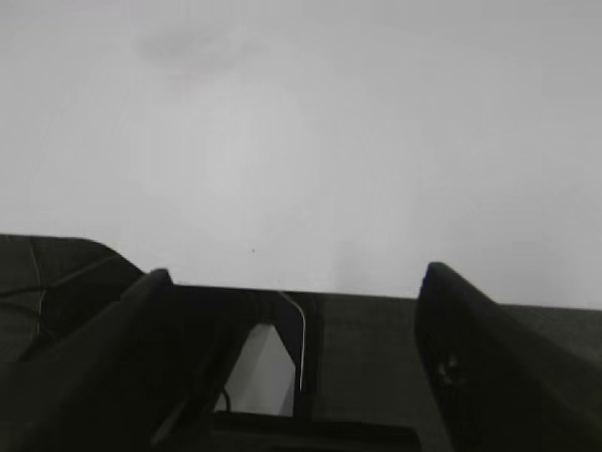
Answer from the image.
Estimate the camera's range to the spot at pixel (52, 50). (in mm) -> ~266 mm
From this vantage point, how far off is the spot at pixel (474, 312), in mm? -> ~93 mm
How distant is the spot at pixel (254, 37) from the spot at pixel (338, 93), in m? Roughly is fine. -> ~0.06 m
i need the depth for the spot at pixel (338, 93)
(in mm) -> ~257 mm
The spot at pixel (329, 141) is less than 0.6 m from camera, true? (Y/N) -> Y
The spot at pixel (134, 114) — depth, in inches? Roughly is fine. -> ~10 in
